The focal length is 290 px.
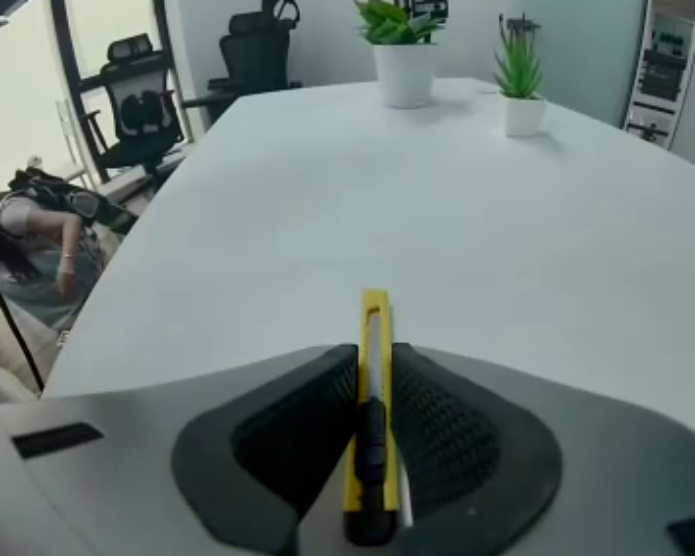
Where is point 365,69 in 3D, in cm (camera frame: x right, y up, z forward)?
(12.5, 177.9, 213.1)

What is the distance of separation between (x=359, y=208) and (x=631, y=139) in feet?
1.271

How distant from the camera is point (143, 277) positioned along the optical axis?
0.186 m

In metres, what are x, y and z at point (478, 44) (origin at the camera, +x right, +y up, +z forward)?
(0.917, 1.600, 1.518)

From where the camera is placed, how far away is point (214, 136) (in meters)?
0.388

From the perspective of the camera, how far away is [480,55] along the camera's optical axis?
1.571 metres

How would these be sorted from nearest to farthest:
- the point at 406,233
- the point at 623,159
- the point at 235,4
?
the point at 406,233, the point at 623,159, the point at 235,4

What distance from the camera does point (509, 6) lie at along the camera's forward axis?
1.229 metres

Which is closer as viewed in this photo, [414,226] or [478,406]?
[478,406]

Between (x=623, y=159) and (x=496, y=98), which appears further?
(x=496, y=98)

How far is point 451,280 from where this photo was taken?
0.157 metres

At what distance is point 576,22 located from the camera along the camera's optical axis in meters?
1.076

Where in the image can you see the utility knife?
(370,439)

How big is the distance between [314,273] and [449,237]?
3.41 inches

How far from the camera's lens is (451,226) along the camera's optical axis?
0.189 m

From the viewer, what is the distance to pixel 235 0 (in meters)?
1.922

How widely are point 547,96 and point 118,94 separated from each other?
310.3 cm

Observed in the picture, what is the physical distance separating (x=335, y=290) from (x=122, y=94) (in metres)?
2.517
